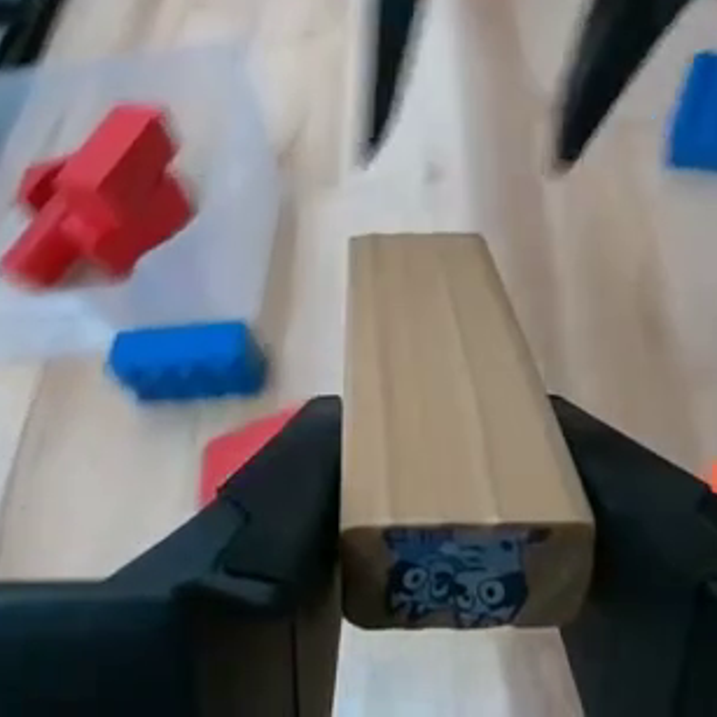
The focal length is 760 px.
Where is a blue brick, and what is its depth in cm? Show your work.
Pixel: (195, 363)
Edge pixels: (108, 369), (262, 356)
Span in pixels = √((262 − 108)² + (369 − 356)²) = 155 px
Physical span ≈ 6.9 cm
Depth = focal length × physical span ÷ span in pixels = 760 × 6.9 ÷ 155 = 33.8 cm
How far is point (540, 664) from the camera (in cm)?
25.8
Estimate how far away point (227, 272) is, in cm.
35.6
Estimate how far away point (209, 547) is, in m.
0.064
